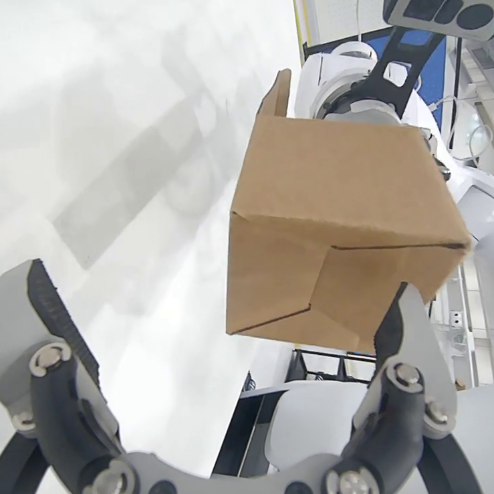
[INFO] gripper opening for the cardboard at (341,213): 8cm.
